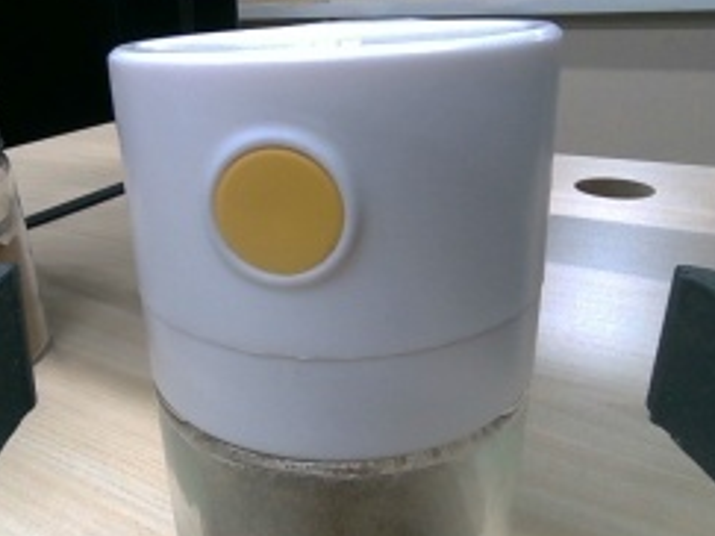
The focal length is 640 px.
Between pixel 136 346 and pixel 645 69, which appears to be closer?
pixel 136 346

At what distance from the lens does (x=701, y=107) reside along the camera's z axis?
159.4 centimetres

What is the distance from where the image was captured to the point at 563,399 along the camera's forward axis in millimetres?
280

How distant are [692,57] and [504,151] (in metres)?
1.715

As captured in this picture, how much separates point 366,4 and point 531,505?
154.3 centimetres

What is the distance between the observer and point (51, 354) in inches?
12.10

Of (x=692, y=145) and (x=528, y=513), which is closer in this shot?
(x=528, y=513)

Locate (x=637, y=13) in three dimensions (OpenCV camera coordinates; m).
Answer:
(0.656, -0.605, 1.573)

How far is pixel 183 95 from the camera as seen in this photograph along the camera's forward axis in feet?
0.277

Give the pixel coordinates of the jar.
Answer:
[333, 251]

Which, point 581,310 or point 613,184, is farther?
point 613,184

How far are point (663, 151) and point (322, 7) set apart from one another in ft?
3.037

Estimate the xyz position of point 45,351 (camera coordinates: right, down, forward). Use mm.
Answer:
(-159, 43, 311)

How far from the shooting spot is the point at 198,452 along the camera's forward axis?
0.376 feet

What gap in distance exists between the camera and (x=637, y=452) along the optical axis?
9.86 inches

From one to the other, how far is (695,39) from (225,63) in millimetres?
1737

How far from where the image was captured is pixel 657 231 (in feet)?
1.519

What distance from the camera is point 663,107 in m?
1.631
